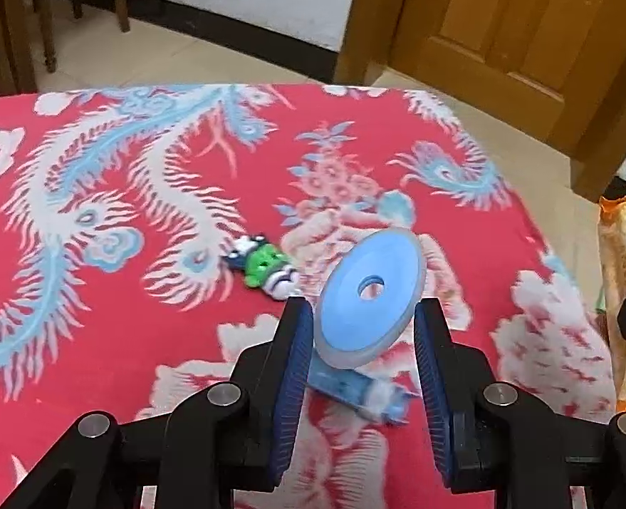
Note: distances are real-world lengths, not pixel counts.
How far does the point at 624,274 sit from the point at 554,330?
0.424 ft

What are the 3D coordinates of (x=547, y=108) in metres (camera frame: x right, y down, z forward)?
(0.816, -0.499, 1.319)

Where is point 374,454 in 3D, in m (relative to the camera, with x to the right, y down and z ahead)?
(0.027, 0.097, 0.196)

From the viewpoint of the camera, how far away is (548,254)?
29.2cm

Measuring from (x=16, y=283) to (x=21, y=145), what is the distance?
0.133 m

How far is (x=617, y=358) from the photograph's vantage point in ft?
0.414

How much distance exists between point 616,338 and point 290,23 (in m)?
1.460

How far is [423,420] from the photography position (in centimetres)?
20.9

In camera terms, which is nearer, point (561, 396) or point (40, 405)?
point (40, 405)

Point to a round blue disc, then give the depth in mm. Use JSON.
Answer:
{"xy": [370, 305], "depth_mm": 136}

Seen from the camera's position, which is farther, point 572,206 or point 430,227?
point 572,206

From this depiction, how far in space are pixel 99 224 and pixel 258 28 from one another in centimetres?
136.7

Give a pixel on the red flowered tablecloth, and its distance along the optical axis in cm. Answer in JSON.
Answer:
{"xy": [21, 316], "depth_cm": 20.9}

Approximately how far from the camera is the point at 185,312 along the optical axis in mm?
231

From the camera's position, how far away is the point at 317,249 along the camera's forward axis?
0.271 metres

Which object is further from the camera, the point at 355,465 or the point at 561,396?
the point at 561,396

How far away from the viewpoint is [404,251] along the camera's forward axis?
13.9cm

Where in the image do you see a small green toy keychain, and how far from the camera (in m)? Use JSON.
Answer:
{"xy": [263, 269], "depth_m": 0.236}

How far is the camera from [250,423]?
0.262 ft

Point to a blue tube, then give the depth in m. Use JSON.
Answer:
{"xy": [356, 391], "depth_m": 0.206}

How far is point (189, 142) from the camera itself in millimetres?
316
